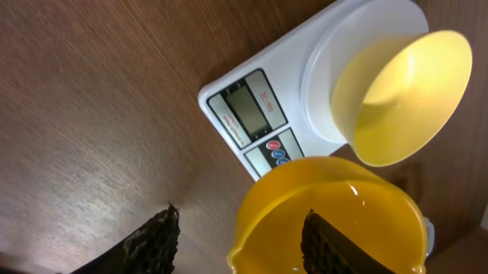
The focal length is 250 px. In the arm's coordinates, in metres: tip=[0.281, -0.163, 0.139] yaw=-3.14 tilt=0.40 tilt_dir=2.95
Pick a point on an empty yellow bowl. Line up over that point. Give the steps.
Empty yellow bowl: pixel (405, 96)
Going straight down, the gripper lands at: (176, 94)
Offset right in the image ≈ 0.219 m
Offset up in the image ≈ -0.012 m
Image right, in the arm's axes = (cos(yaw), sin(yaw)) = (cos(-3.14), sin(-3.14)) = (-1.000, -0.002)
Image up, in the arm's axes = (-sin(yaw), cos(yaw)) = (0.002, -1.000)
Move = offset right · image right + offset up · image up = 0.219 · (-1.000, -0.002) + (-0.012) · (0.002, -1.000) = (-0.219, 0.012) m
New position = tip + move = (0.281, -0.163) + (-0.219, 0.012) = (0.062, -0.151) m
Distance to move = √((-0.219)² + 0.012²) = 0.219 m
Lined up before moving (within 0.02 m)? 0.219 ≥ 0.02, so no
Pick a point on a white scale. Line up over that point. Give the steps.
White scale: pixel (252, 114)
Going straight down, the gripper lands at: (176, 94)
Offset right in the image ≈ 0.063 m
Offset up in the image ≈ -0.021 m
Image right, in the arm's axes = (cos(yaw), sin(yaw)) = (cos(-3.14), sin(-3.14)) = (-1.000, -0.002)
Image up, in the arm's axes = (-sin(yaw), cos(yaw)) = (0.002, -1.000)
Move = offset right · image right + offset up · image up = 0.063 · (-1.000, -0.002) + (-0.021) · (0.002, -1.000) = (-0.063, 0.021) m
New position = tip + move = (0.281, -0.163) + (-0.063, 0.021) = (0.218, -0.142) m
Distance to move = √((-0.063)² + 0.021²) = 0.066 m
Lined up before moving (within 0.02 m)? 0.066 ≥ 0.02, so no
